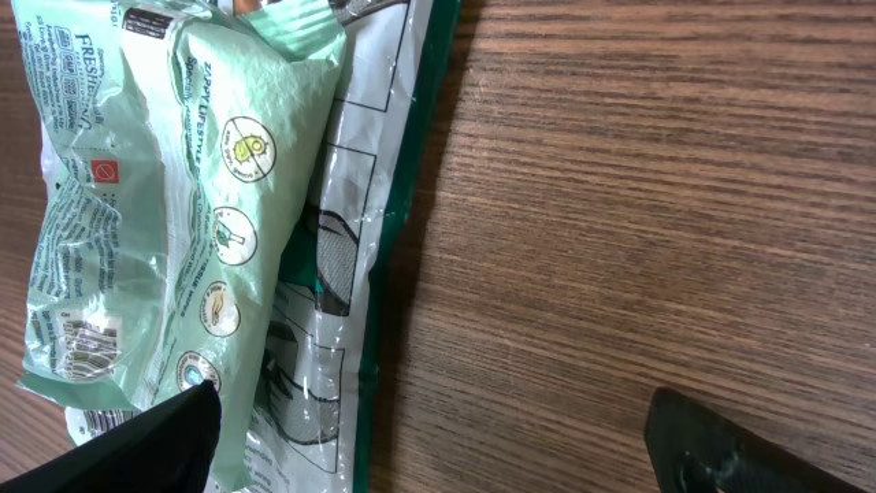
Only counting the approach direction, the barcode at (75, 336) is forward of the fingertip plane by three centimetres.
